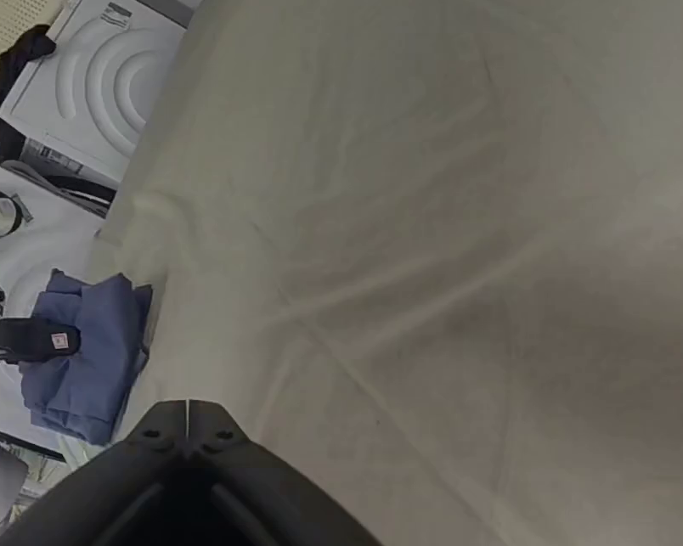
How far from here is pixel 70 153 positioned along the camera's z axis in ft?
3.22

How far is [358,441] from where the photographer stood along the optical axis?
0.21 meters

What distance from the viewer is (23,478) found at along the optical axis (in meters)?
0.94

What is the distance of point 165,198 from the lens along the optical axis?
604 mm

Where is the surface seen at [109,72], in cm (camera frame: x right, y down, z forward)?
(-58.6, -52.0, 106.9)

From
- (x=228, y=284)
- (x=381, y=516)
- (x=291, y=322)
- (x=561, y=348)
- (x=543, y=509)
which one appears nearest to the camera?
(x=543, y=509)

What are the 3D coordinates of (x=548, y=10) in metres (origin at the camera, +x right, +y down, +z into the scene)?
(0.113, -0.123, 0.212)

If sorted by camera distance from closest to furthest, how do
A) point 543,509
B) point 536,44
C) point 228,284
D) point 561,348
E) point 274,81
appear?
1. point 543,509
2. point 561,348
3. point 536,44
4. point 228,284
5. point 274,81

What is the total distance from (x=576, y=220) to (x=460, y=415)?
8.2 centimetres

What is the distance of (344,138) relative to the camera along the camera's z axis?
12.67 inches

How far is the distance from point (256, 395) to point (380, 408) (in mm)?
98

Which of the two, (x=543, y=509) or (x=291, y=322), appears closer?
(x=543, y=509)

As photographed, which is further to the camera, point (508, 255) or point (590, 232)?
point (508, 255)

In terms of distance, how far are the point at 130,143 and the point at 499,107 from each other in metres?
1.08

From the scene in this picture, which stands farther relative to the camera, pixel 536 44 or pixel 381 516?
pixel 536 44

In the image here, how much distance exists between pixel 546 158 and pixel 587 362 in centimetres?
8.6

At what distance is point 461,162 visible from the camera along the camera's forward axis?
0.23 m

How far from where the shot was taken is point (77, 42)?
1.01m

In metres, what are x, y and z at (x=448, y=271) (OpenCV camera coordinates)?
(0.047, 0.000, 0.213)

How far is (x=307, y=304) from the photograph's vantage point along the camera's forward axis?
0.28m

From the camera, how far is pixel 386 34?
32.9 cm

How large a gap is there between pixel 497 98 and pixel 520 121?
2.3 centimetres

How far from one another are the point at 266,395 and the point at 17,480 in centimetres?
103.9
